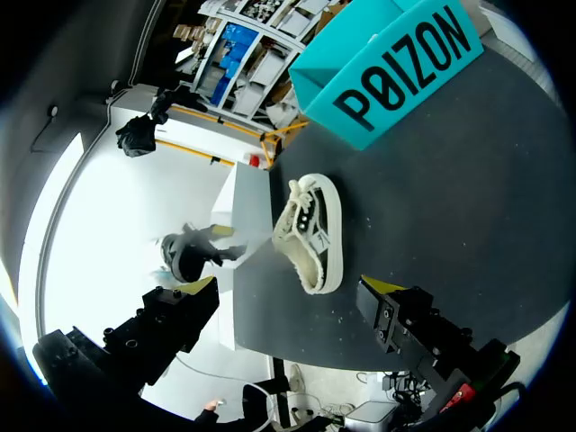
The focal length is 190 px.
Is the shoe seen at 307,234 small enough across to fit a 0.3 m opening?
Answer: yes
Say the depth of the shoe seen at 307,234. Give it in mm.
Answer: Looks like 335 mm.
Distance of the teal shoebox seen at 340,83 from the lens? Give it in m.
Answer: 0.232 m from the camera.
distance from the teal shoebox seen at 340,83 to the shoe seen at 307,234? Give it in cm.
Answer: Straight line: 26.1 cm.
